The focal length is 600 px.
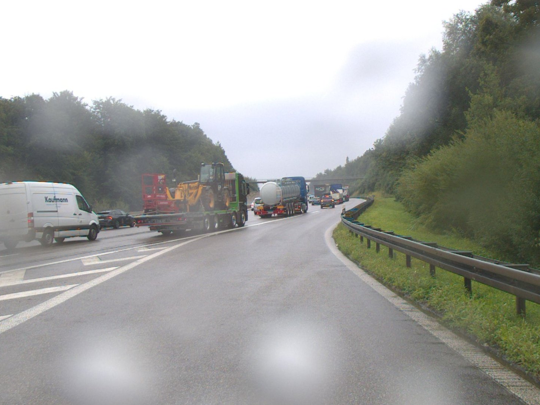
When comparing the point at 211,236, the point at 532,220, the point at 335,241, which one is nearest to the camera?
the point at 532,220

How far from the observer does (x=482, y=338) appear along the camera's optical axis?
6.75 metres

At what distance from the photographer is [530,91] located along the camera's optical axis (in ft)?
64.2

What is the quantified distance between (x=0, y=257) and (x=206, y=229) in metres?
11.8

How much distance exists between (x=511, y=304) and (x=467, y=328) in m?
1.54

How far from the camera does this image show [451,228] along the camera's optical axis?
94.0 ft

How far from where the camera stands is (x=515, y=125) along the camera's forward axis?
68.6 feet

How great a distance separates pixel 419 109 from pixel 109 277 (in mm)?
39623

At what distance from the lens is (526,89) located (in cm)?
1966

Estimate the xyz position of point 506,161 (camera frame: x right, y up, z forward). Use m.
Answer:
(7.24, 1.19, 18.26)

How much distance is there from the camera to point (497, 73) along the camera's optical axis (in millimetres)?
18408

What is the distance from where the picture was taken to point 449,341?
6901mm

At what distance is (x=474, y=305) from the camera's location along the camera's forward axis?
7.89 meters

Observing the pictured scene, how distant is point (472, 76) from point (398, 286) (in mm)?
38043

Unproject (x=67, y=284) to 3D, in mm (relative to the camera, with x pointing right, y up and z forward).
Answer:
(-3908, -1514, 11678)

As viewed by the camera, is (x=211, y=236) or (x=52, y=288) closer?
(x=52, y=288)

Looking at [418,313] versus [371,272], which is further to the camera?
[371,272]

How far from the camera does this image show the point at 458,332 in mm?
7189

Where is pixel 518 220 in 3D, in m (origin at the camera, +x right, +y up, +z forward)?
(6.99, -0.47, 16.77)

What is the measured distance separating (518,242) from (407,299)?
874 cm

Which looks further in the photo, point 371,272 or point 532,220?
point 532,220

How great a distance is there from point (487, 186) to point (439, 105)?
3057cm

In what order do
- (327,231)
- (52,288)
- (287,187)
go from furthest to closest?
(287,187) > (327,231) > (52,288)
